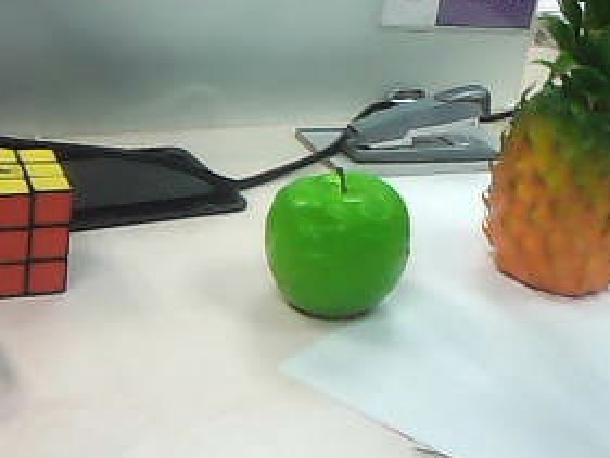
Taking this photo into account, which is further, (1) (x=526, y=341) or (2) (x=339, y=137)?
(2) (x=339, y=137)

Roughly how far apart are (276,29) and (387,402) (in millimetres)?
395

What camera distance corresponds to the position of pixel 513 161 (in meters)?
0.579

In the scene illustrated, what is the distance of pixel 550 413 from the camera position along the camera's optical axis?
0.485 m

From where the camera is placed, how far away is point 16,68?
0.708 meters

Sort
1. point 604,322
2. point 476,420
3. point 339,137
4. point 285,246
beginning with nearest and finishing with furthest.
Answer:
point 476,420 → point 285,246 → point 604,322 → point 339,137

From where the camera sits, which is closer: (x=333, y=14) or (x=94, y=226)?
(x=94, y=226)

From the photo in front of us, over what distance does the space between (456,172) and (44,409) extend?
0.405 meters

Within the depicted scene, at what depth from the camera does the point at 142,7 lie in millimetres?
729

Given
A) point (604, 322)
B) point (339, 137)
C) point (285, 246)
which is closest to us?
point (285, 246)

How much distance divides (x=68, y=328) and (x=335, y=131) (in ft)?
1.148

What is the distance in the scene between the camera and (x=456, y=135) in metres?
0.800

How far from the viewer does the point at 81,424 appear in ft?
1.466

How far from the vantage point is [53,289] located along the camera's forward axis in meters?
0.538

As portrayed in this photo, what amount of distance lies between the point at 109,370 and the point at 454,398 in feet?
0.530

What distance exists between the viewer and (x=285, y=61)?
804mm

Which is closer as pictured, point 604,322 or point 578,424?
point 578,424

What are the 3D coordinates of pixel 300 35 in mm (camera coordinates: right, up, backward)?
(-5, 156, -800)

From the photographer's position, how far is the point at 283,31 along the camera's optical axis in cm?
79.0

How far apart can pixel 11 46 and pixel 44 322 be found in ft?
0.859

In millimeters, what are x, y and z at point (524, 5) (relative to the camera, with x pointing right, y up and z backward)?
(203, 209, -892)

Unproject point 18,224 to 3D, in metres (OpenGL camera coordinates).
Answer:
(-0.137, 0.004, -0.516)
